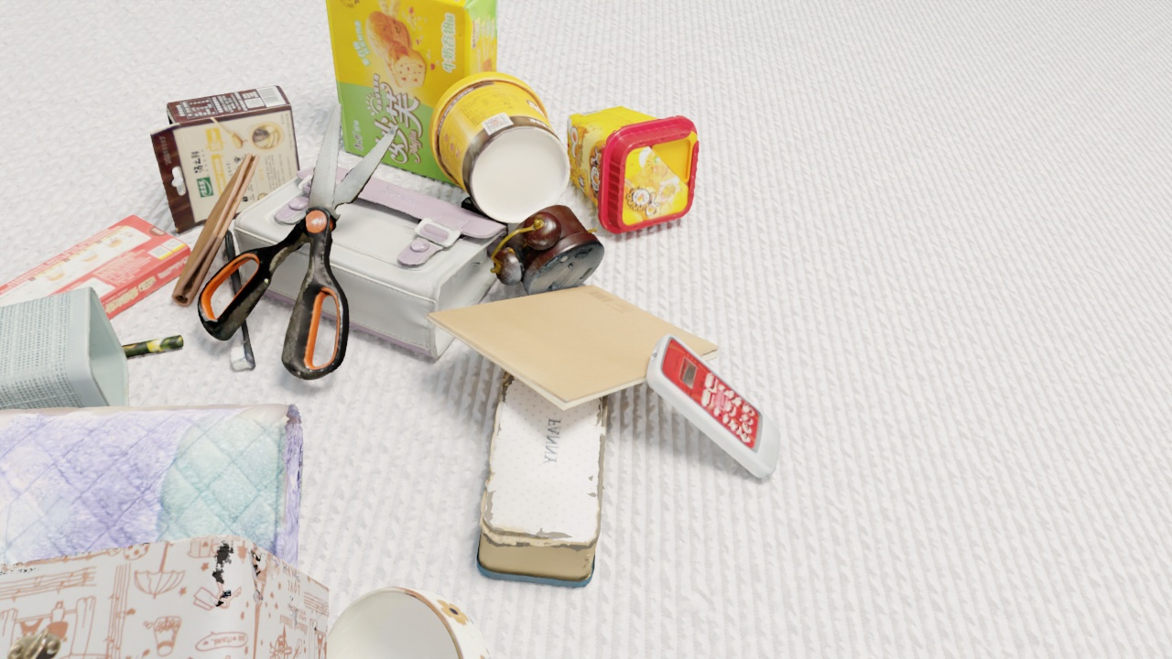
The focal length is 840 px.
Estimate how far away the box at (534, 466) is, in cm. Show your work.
Opposite edges: (519, 381), (493, 578)
Physical size ≈ 14.7 cm
Apparent size = √((519 − 493)² + (578 − 381)²) = 199 px
Depth = focal length × physical size ÷ apparent size = 840 × 14.7 ÷ 199 = 62.1 cm
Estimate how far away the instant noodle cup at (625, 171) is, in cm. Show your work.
Opposite edges: (568, 160), (698, 160)
Physical size ≈ 13.7 cm
Apparent size = 698 − 568 = 130 px
Depth = focal length × physical size ÷ apparent size = 840 × 13.7 ÷ 130 = 88.5 cm
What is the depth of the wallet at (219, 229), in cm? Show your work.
Opposite edges: (251, 154), (179, 305)
Physical size ≈ 14.4 cm
Apparent size = √((251 − 179)² + (305 − 154)²) = 167 px
Depth = focal length × physical size ÷ apparent size = 840 × 14.4 ÷ 167 = 72.4 cm
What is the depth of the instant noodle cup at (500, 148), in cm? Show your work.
Opposite edges: (460, 80), (534, 213)
Physical size ≈ 14.1 cm
Apparent size = √((534 − 460)² + (213 − 80)²) = 152 px
Depth = focal length × physical size ÷ apparent size = 840 × 14.1 ÷ 152 = 77.9 cm
